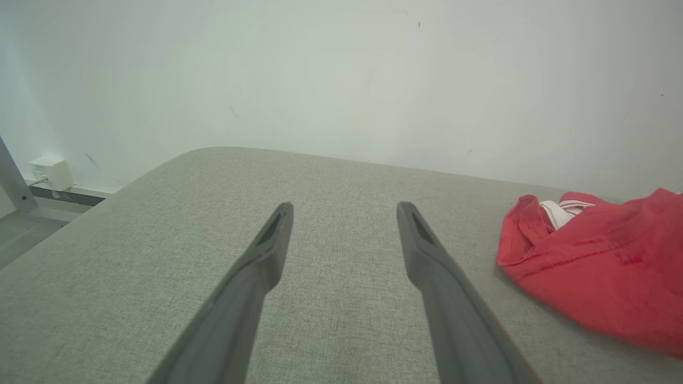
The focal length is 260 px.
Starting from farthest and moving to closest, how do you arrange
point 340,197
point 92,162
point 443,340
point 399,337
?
point 92,162 > point 340,197 > point 399,337 > point 443,340

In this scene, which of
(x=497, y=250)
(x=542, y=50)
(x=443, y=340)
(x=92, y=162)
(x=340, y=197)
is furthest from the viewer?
(x=92, y=162)

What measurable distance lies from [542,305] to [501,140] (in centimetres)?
49.4

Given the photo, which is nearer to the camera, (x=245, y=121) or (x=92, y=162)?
(x=245, y=121)

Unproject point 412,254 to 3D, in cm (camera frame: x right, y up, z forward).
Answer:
(2.3, -1.8, 8.8)

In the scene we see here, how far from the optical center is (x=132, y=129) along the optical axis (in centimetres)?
65.3

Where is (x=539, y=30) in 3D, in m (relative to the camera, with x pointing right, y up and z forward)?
(0.403, 0.355, 0.506)

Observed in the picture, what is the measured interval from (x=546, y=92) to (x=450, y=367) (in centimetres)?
71.3

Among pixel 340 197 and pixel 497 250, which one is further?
pixel 340 197

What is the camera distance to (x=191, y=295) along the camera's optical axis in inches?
8.12

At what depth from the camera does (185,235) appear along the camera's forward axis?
0.857ft

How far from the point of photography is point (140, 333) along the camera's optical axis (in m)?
0.178

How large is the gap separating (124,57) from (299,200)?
62.2 cm

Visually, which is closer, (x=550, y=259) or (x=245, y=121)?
(x=550, y=259)

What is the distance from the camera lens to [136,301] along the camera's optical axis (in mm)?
197

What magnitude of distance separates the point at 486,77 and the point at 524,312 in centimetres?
52.1

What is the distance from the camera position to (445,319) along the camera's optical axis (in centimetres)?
6.6

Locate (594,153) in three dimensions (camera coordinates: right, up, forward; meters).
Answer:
(0.616, 0.120, 0.606)

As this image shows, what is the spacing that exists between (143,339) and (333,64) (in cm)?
57.1

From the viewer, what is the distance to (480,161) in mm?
638

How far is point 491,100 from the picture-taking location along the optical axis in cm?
57.1

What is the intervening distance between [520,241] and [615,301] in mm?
99

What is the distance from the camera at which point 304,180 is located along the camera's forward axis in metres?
0.376
